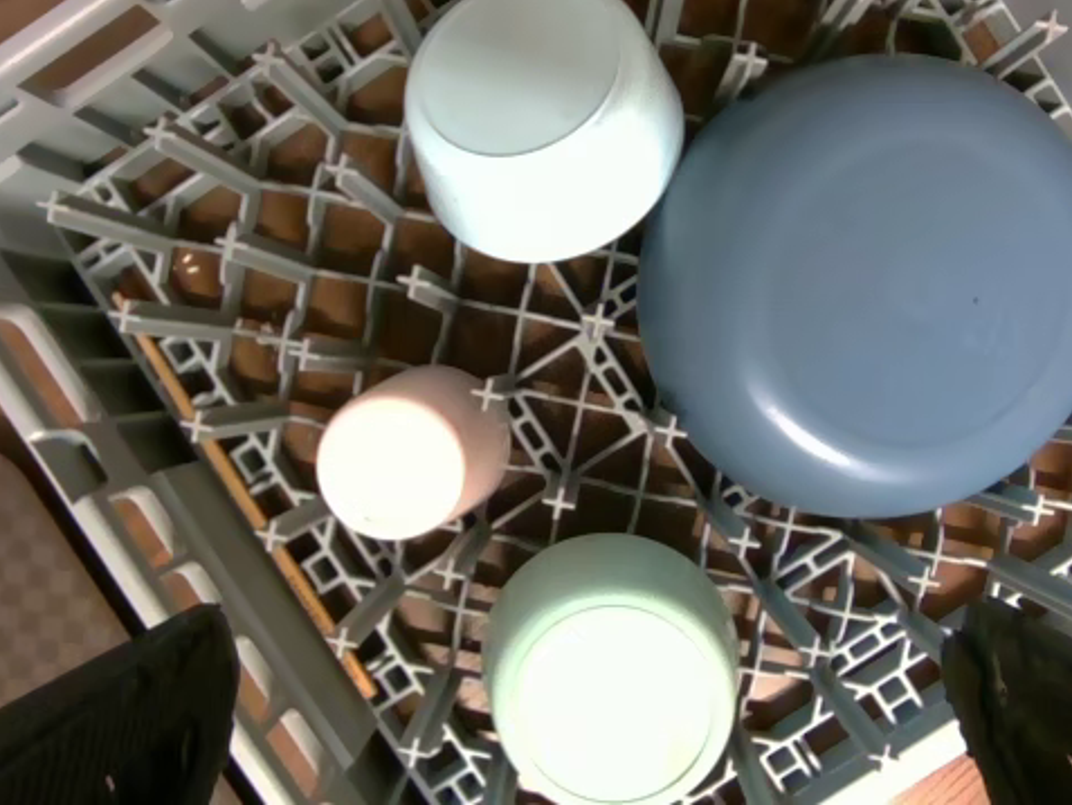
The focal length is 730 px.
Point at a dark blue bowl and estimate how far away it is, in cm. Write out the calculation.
Position in the image: (879, 277)
Edge pixels: (876, 55), (876, 516)
Size in the image = 516 − 55 = 461 px
Real size ≈ 18.1 cm
Depth = focal length × real size / size in the image = 730 × 18.1 / 461 = 28.7 cm
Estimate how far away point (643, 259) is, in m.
0.31
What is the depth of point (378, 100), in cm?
37.2
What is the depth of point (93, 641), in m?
0.39
